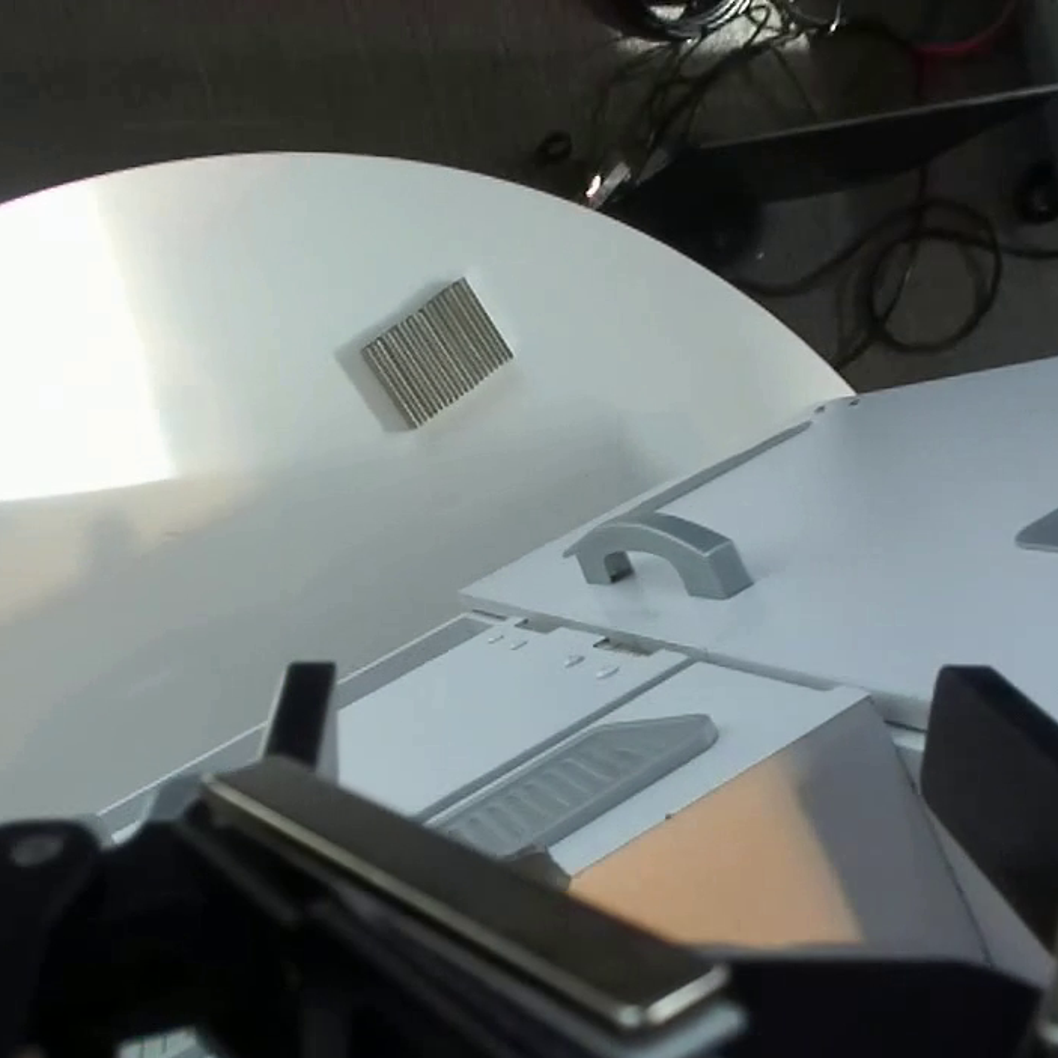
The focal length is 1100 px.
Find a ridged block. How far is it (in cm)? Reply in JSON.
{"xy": [438, 352], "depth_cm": 68.2}
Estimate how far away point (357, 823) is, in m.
0.103
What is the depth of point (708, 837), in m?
0.241
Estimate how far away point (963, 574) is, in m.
0.295
